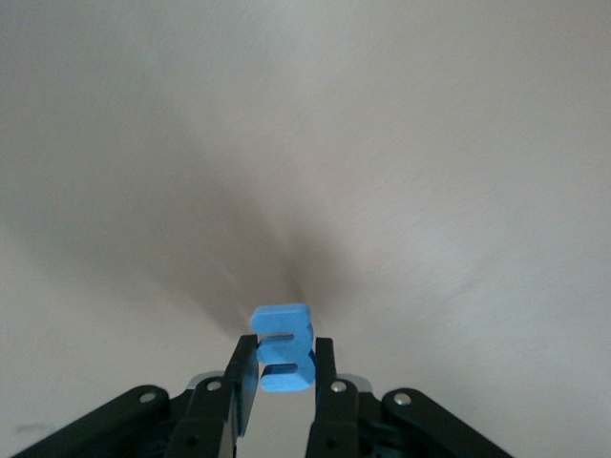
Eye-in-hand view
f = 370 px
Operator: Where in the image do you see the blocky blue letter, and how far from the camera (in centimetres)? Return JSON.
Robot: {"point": [282, 324], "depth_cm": 14.2}
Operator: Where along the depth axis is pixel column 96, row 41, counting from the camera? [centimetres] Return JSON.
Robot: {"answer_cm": 15.0}
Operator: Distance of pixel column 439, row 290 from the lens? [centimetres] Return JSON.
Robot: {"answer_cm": 17.0}
